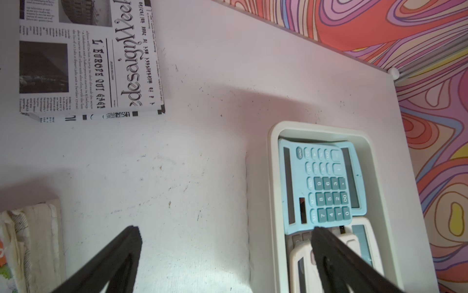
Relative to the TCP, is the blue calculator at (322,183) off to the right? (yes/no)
Yes

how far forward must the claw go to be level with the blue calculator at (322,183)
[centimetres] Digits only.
13.8

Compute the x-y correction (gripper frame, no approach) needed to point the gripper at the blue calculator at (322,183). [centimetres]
13.6 to the right; 7.8 down

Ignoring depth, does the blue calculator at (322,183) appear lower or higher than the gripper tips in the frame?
Higher

